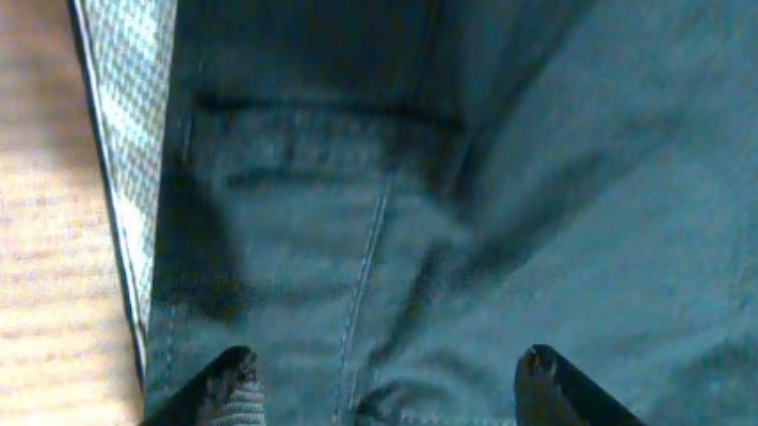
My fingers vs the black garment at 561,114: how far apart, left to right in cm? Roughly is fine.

right by 4

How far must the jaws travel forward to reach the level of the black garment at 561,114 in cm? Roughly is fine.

4

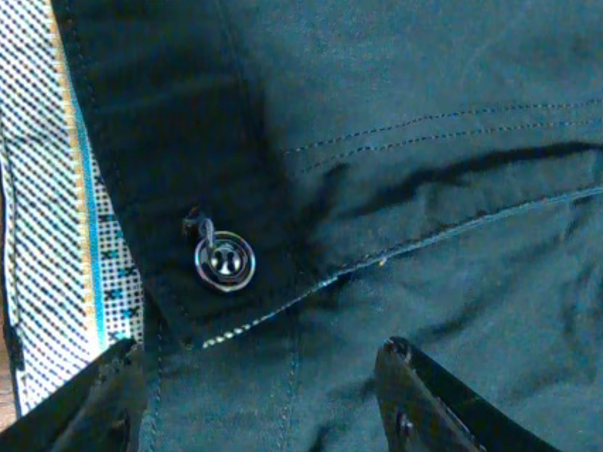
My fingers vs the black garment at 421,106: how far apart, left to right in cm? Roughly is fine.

right by 5

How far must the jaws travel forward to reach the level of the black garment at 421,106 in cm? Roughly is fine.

8

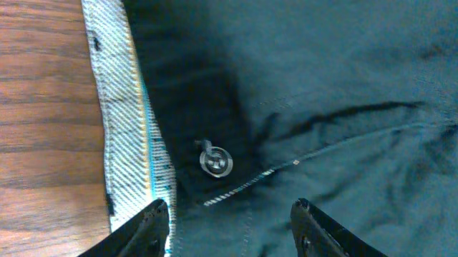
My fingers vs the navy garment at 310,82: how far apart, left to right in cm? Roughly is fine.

right by 5

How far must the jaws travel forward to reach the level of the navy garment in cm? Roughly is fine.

8

